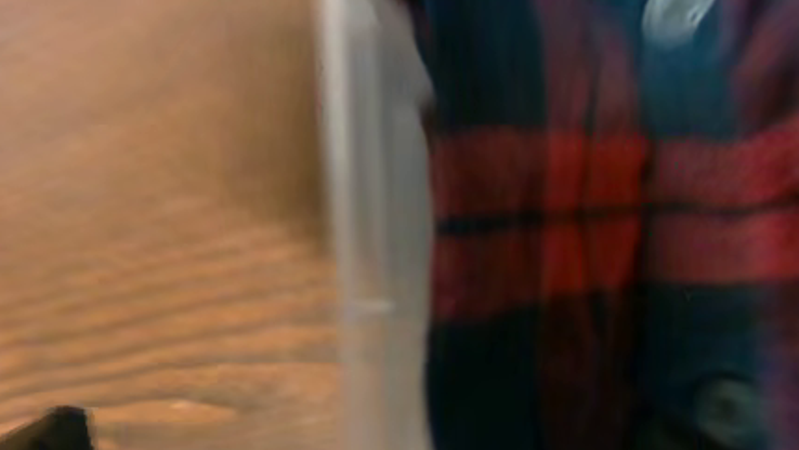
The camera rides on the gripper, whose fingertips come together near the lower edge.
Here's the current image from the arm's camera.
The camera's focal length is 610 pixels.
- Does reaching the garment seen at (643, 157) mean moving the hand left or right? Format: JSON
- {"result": "right"}
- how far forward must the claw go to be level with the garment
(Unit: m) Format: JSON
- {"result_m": 0.118}
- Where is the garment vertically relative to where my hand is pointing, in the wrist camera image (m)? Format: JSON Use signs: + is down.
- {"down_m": -0.004}
